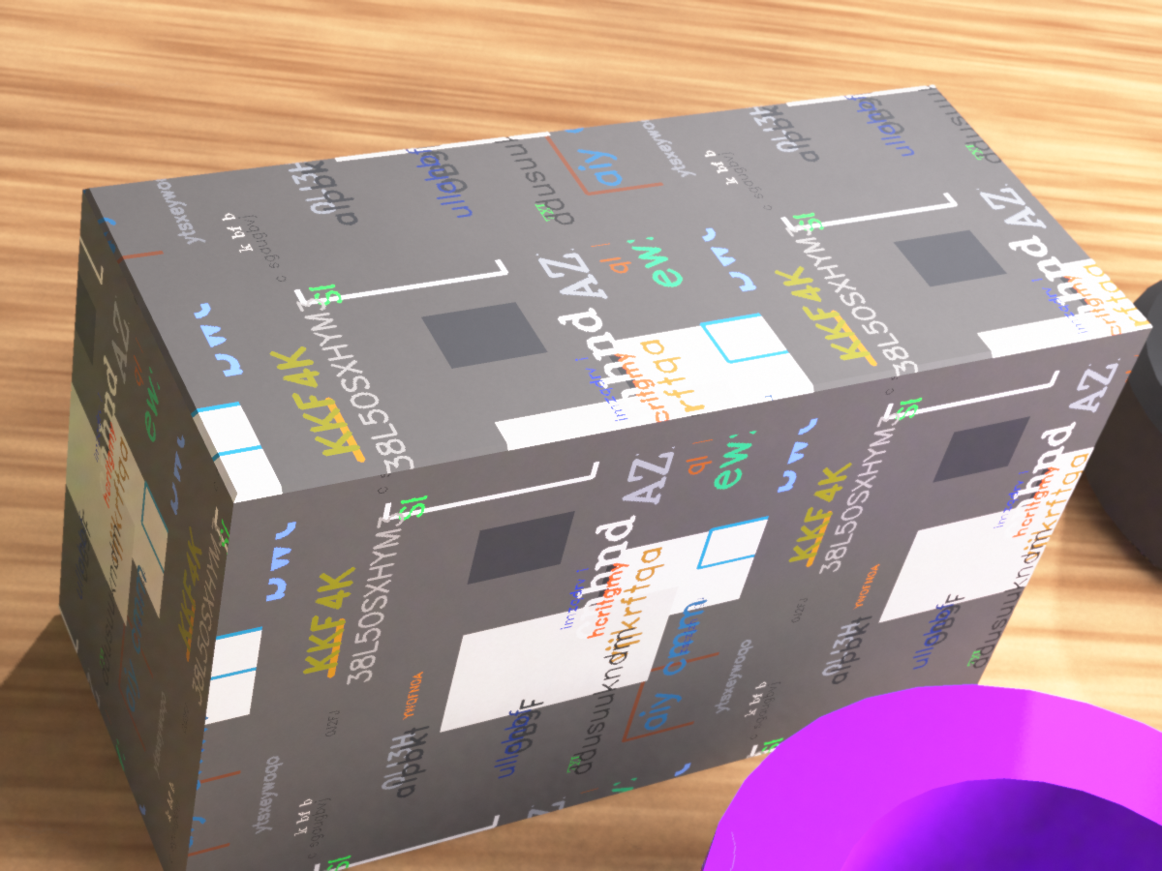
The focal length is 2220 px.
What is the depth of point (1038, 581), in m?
0.465
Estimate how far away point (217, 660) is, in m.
0.322
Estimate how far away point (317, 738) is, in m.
0.347
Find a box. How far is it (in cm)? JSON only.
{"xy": [557, 461], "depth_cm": 32.5}
